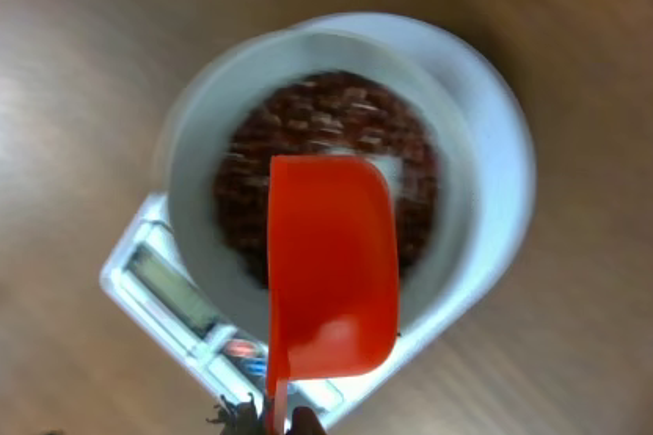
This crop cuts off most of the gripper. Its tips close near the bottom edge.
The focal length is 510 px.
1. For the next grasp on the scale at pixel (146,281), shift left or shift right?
Left
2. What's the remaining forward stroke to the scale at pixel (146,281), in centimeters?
18.8 cm
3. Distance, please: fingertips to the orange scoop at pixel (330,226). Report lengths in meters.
0.041 m
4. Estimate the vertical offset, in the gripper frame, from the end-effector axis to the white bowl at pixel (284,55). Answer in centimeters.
Up by 5.6 cm
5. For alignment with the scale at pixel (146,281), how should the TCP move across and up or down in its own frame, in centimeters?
Left by 8.0 cm, down by 7.2 cm
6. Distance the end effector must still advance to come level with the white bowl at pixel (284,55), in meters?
0.128 m
